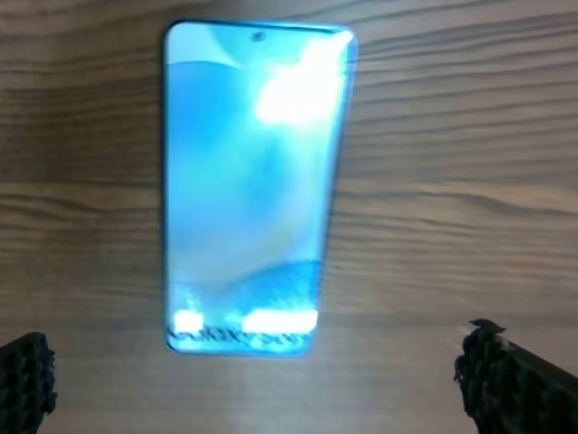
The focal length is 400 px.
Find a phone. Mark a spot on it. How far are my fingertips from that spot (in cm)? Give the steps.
Where the fingertips would meet: at (241, 355), depth ~ 9.5 cm
Phone: at (260, 75), depth ~ 16.1 cm
Forward = object depth - fingertip depth = 16.1 - 9.5 = 6.6 cm
Right of the fingertips ~ 0.7 cm
Down from the fingertips ~ -9.0 cm
Distance = sqrt(forward**2 + right**2 + down**2) = sqrt(6.6**2 + 0.7**2 + (-9.0)**2) = 11.2 cm
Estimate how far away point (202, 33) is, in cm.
15.7
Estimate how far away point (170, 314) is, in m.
0.199
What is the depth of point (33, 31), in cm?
16.0
